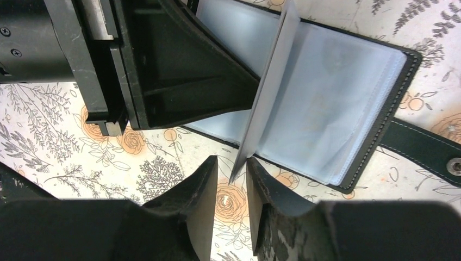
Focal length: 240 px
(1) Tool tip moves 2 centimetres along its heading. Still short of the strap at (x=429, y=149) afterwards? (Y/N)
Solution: N
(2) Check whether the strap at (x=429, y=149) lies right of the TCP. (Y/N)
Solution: Y
